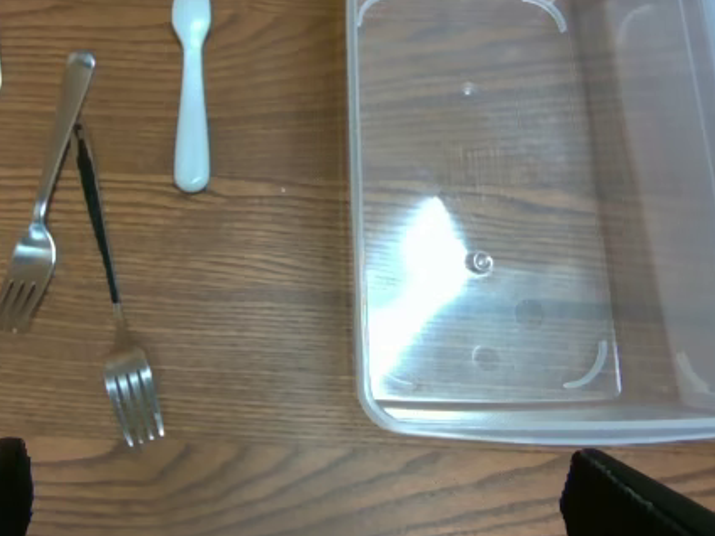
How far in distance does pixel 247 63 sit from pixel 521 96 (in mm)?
186

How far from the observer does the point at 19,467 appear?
0.09m

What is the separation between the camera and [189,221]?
32.9 centimetres

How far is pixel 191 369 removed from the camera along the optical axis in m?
0.31

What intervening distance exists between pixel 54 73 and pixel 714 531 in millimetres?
395

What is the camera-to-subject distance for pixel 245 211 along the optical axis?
335 mm

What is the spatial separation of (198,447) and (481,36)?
0.33 metres

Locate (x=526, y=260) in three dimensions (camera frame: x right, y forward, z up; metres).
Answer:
(0.104, 0.354, 0.005)

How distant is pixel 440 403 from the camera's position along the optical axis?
1.061ft

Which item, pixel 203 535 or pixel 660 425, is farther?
pixel 203 535

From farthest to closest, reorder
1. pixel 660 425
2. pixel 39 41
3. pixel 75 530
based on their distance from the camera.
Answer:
pixel 39 41 → pixel 75 530 → pixel 660 425

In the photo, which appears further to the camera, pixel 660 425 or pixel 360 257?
pixel 360 257

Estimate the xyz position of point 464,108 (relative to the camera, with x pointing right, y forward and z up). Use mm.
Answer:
(70, 374, 106)

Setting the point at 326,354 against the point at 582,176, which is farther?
the point at 582,176

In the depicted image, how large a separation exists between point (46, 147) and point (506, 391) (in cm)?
32.0

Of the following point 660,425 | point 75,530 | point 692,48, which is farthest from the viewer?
point 692,48

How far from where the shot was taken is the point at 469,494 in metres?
0.31

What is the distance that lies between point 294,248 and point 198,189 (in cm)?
7.0

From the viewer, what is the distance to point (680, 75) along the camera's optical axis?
321 millimetres

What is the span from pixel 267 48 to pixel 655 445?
0.35 metres

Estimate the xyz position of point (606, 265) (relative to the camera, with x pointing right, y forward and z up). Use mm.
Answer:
(155, 361, 1)

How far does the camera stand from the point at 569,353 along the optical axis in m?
0.34

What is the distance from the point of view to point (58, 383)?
0.966 ft
